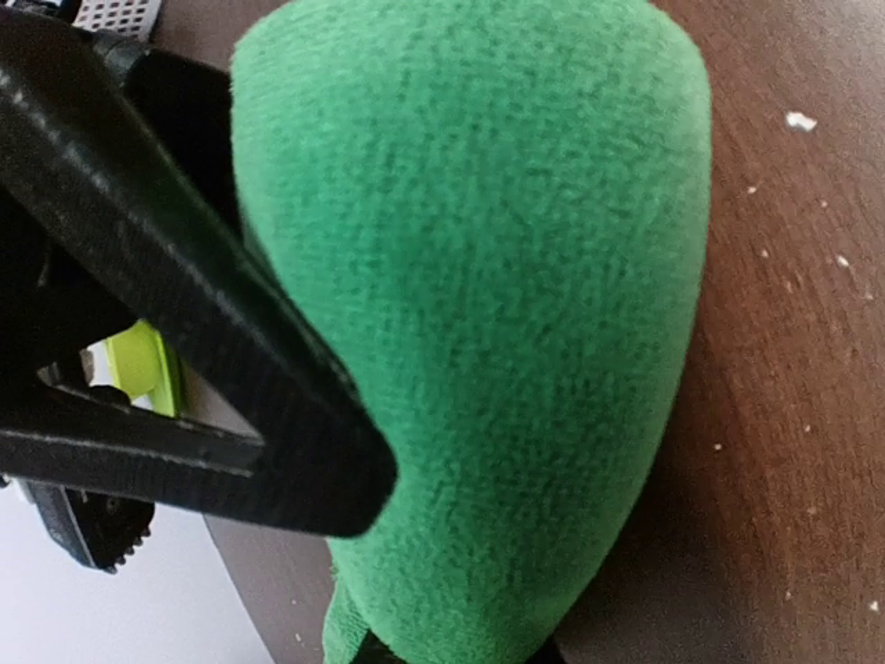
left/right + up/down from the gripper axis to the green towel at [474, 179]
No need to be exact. Right 0cm / up 8cm.
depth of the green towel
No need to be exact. 5cm.
